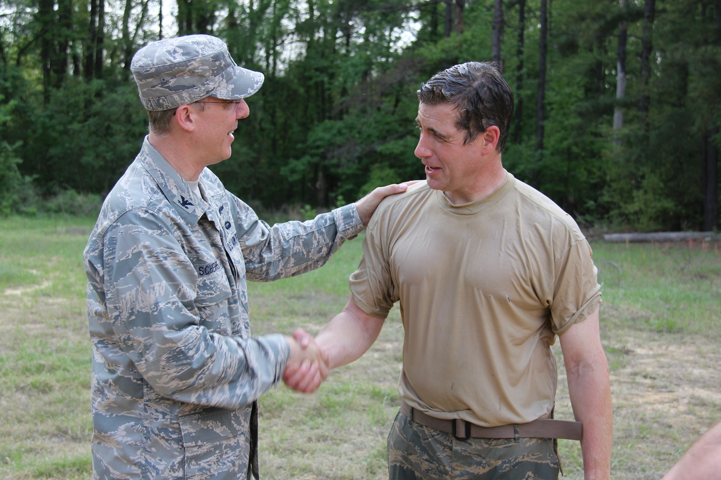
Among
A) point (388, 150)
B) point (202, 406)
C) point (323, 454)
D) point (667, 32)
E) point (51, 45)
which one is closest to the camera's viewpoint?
point (202, 406)

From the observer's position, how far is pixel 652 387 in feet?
19.4

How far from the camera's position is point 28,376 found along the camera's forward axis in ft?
19.2

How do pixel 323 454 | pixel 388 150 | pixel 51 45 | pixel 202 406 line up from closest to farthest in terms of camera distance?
1. pixel 202 406
2. pixel 323 454
3. pixel 388 150
4. pixel 51 45

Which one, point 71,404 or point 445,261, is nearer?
point 445,261

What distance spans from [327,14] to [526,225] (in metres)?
25.6

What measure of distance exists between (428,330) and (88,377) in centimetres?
459

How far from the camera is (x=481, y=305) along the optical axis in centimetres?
231

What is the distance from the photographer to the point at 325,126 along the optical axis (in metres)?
30.0

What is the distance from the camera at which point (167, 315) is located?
2.00 m

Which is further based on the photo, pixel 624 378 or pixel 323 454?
pixel 624 378

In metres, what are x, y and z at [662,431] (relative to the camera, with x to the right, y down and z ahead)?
(2.42, 1.54, 4.93)

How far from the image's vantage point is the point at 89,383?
5.77 metres

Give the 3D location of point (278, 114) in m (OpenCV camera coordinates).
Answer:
(-4.50, -6.93, 33.88)

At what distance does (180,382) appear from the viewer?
6.65 feet

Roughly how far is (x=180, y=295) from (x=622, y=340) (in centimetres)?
656

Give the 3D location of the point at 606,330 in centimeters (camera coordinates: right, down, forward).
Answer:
(311, 114, 776)

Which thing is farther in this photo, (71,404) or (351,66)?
(351,66)

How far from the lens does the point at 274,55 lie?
31219 mm

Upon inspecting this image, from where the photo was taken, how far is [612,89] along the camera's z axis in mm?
32062

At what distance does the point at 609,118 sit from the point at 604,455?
27.0 metres

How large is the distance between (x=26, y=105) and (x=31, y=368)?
85.5 ft

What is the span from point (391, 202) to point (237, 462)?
4.20ft
